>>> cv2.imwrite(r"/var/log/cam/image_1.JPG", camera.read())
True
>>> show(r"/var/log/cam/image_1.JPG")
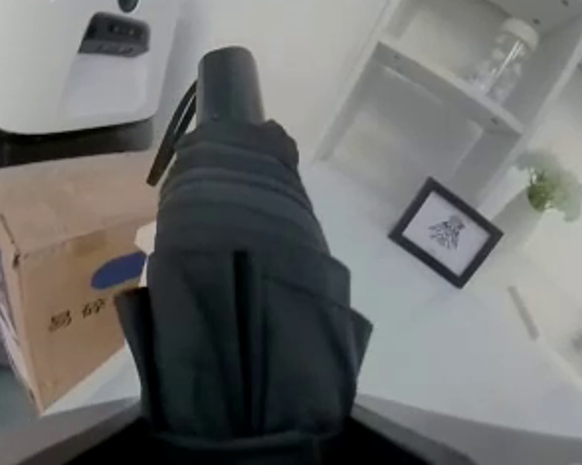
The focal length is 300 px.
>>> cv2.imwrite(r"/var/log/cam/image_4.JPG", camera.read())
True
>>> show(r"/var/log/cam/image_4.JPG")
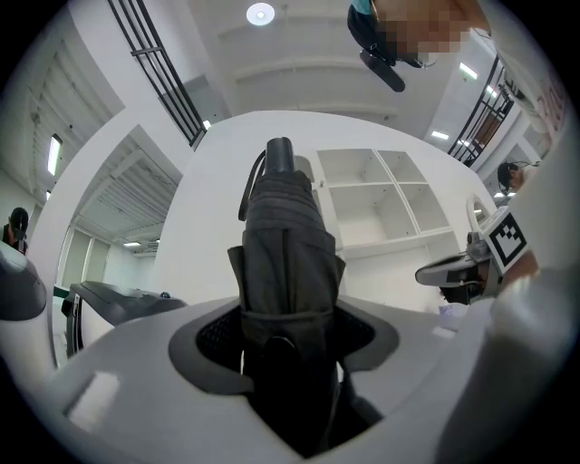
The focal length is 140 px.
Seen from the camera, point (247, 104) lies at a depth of 3.037 m.
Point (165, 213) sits 2.220 m from the camera.
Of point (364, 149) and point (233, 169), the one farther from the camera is point (233, 169).
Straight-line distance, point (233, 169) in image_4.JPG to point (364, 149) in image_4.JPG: 1.132 m.
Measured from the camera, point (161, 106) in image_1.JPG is 0.863 m away.
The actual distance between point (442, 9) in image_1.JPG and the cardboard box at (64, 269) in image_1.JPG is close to 0.848 m.
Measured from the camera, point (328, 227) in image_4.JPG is 0.554 m away.
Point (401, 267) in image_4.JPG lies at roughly 0.670 m from the camera.
